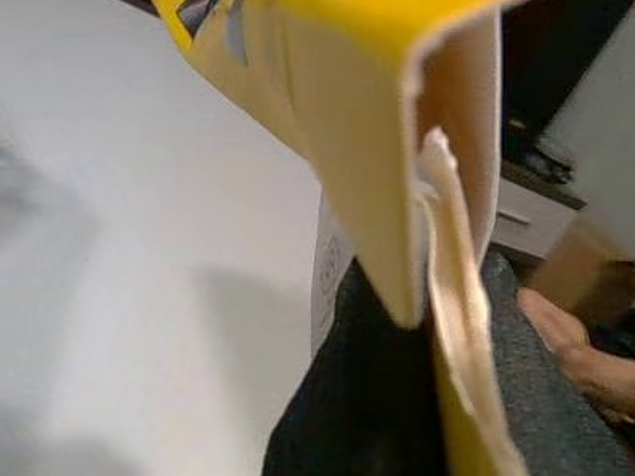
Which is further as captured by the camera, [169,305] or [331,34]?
[169,305]

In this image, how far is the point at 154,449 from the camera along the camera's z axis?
0.261 m

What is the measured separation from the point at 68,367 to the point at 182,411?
49mm

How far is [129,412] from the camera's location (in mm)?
270

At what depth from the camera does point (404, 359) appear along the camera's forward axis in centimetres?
7.1

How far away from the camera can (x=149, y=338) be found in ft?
1.019

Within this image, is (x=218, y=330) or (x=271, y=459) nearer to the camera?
(x=271, y=459)

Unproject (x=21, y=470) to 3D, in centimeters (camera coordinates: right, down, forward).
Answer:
(-9.9, 7.8, 22.7)

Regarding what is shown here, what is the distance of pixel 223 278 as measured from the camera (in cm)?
38.2

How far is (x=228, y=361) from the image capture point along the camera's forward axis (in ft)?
1.056

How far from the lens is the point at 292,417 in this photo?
73 mm

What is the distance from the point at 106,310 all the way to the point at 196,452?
8.7 centimetres

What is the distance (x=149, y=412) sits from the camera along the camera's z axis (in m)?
0.274

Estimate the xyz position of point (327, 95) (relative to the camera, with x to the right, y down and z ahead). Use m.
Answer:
(0.001, -0.018, 0.081)

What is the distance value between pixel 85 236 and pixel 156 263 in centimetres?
3.9

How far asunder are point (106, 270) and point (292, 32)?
0.274 metres

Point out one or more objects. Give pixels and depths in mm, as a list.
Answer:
- carton (388, 124): 68 mm
